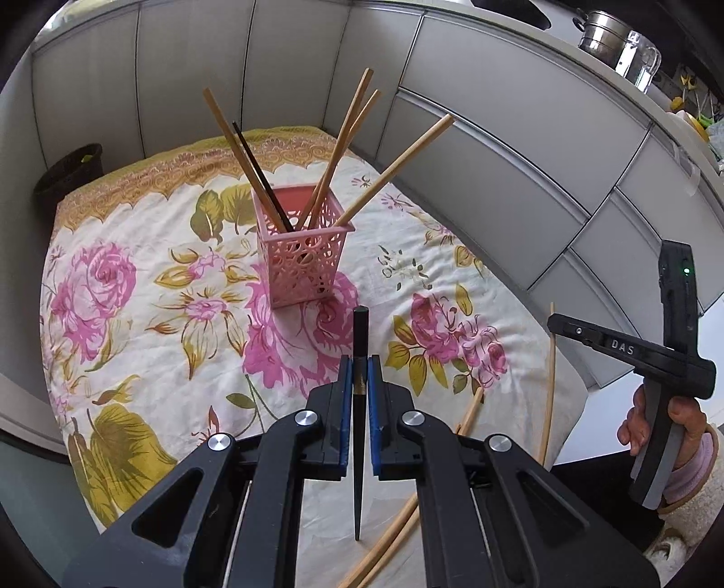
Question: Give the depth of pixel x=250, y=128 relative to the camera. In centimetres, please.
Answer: 93.4 cm.

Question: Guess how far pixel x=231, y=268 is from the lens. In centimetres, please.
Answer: 29.8 cm.

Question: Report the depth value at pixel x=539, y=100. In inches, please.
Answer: 18.3 in.

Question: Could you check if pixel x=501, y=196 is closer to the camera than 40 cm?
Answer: No.

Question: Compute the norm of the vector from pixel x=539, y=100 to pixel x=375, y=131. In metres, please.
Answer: 0.635 m.

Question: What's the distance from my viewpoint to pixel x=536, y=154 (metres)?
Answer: 0.554 m.

